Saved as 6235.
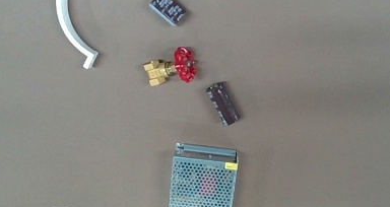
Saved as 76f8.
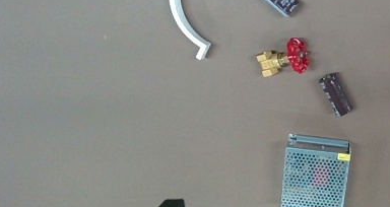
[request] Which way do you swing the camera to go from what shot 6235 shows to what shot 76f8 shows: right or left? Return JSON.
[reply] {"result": "left"}
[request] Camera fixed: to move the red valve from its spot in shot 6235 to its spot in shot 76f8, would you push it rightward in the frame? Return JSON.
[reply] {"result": "yes"}
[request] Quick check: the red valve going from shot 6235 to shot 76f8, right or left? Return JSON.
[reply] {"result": "right"}
